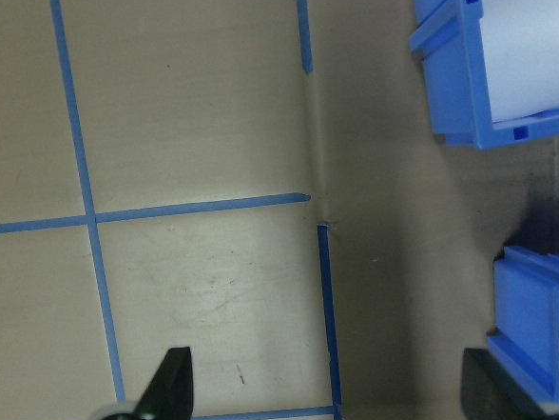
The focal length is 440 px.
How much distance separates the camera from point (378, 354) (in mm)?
475

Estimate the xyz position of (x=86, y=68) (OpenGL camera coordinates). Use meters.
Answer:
(-0.193, 0.142, -0.445)

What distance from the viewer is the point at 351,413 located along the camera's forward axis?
485mm

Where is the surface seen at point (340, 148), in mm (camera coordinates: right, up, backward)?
(62, 63, -446)

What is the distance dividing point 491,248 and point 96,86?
0.436 meters

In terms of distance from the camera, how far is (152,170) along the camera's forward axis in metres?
0.457

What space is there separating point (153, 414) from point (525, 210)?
0.446m

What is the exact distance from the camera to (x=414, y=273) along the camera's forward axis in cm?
46.1

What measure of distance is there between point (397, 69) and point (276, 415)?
0.391 m

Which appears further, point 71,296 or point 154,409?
point 71,296

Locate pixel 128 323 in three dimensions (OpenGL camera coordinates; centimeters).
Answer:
(-16.5, -12.4, -48.1)

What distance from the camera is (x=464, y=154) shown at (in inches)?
17.41

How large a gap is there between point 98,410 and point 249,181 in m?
0.312

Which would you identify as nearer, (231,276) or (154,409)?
(154,409)

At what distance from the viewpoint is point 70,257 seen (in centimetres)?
47.3

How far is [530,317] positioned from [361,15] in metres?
0.323

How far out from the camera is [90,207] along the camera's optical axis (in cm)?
46.4

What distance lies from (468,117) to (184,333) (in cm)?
35.3

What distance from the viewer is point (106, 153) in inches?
17.96

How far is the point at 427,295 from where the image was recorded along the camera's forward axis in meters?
0.464
